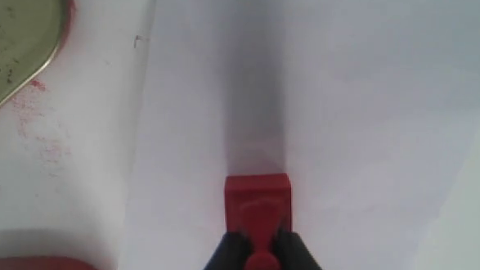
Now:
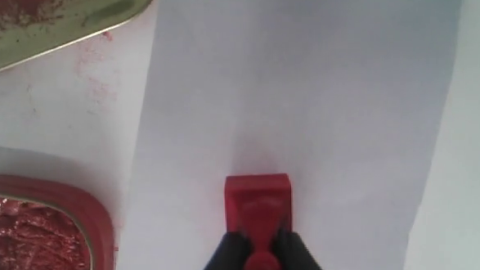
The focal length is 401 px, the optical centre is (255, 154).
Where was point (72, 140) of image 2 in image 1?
[44, 209]
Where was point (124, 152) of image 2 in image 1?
[102, 209]
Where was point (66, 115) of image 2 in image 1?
[29, 184]
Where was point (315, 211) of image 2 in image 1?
[339, 230]
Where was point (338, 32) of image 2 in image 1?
[305, 0]
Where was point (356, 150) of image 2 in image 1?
[370, 145]
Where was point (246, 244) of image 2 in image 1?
on the gripper
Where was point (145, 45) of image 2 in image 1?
[81, 84]
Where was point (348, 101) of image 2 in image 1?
[343, 87]
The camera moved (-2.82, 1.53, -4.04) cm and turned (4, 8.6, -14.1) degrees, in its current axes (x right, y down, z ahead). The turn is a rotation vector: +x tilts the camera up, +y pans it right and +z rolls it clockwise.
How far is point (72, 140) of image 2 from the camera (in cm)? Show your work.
In image 1: (44, 209)
Lens distortion: small
Corrected for the turn = (44, 209) rotated by (-4, -8.6, 14.1) degrees = (-54, 178)
Disparity in x = -54 − 72 = -126 px
Pixels from centre = -54 − 255 = -309 px
Depth = (focal length × move right − pixels from centre × move ahead) ÷ disparity = (401 × (-2.82) − (-309) × (-4.04)) ÷ (-126) = (-1130.82 − 1248.36) ÷ (-126) = -2379.18 ÷ (-126) = 18.9 cm
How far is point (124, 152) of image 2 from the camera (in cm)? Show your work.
In image 1: (102, 209)
Lens distortion: small
Corrected for the turn = (102, 209) rotated by (-4, -8.6, 14.1) degrees = (14, 193)
Disparity in x = 14 − 124 = -110 px
Pixels from centre = 14 − 255 = -241 px
Depth = (focal length × move right − pixels from centre × move ahead) ÷ disparity = (401 × (-2.82) − (-241) × (-4.04)) ÷ (-110) = (-1130.82 − 973.64) ÷ (-110) = -2104.46 ÷ (-110) = 19.1 cm
